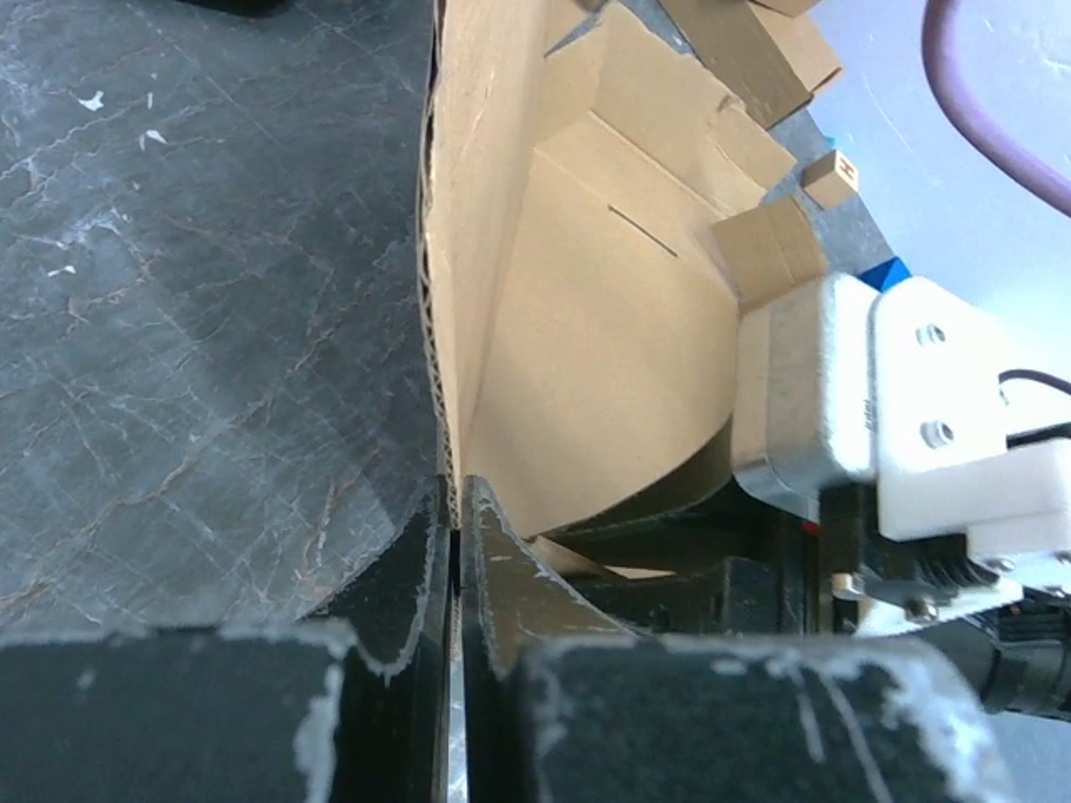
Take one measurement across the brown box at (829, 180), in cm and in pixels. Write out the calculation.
Real size ≈ 4.1 cm
Opposite edges: (808, 194), (853, 166)
Size in the image = √((853 − 808)² + (194 − 166)²) = 53 px
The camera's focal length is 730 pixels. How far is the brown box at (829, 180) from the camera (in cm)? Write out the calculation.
Distance from the camera = focal length × real size / size in the image = 730 × 4.1 / 53 = 56.5 cm
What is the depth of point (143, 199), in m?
0.283
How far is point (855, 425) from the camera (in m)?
0.124
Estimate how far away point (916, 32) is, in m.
0.614
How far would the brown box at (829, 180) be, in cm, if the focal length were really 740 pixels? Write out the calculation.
Distance from the camera = focal length × real size / size in the image = 740 × 4.1 / 53 = 57.2 cm
